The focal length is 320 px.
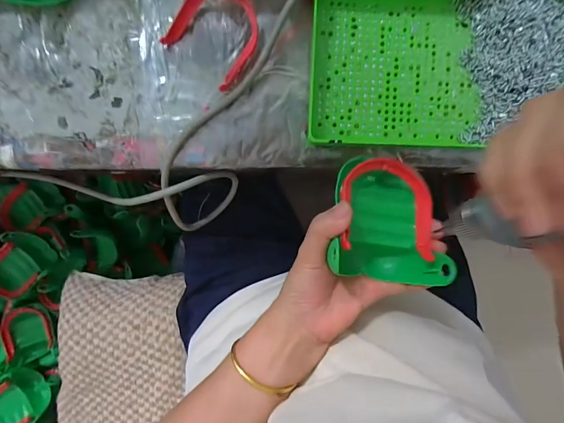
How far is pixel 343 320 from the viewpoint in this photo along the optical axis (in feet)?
0.873

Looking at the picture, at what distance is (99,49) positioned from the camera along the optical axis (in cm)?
29.2

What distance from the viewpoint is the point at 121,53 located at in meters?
0.293

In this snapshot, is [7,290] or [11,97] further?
[7,290]

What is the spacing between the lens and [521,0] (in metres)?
0.275

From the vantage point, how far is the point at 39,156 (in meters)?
0.296

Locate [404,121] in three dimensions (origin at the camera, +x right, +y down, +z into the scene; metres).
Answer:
(0.115, -0.085, 0.298)

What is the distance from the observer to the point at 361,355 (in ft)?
0.877

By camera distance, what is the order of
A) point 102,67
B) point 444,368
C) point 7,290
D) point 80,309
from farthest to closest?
1. point 7,290
2. point 80,309
3. point 102,67
4. point 444,368

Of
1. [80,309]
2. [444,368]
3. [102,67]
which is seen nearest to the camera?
[444,368]

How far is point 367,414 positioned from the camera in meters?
0.204

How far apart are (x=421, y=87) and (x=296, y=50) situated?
0.123 meters

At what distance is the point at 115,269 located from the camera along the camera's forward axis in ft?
1.799

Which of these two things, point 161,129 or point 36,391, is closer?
point 161,129

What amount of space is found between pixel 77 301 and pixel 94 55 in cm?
35.2

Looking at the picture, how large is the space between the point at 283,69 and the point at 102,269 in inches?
17.77

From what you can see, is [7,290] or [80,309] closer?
[80,309]

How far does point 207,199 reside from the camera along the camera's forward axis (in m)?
0.440

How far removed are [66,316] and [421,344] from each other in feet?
1.546

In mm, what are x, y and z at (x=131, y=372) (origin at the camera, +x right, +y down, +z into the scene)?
(-214, 229, 465)

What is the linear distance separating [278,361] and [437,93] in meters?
0.278

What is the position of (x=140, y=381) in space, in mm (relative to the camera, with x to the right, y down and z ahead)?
(-203, 243, 470)

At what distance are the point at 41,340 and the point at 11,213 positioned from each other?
23.5 centimetres
